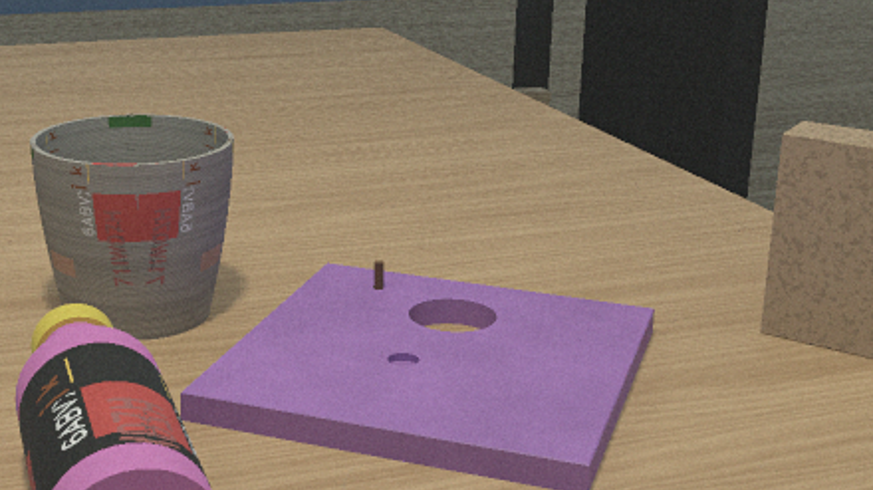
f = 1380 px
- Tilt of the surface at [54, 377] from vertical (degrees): 56
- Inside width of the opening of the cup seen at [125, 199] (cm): 8
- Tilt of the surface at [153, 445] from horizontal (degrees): 18
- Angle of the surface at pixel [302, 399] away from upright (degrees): 90
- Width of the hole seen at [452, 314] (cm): 4
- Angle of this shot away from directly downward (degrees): 71
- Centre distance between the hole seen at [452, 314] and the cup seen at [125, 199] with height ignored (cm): 13
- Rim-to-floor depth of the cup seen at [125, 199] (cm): 7
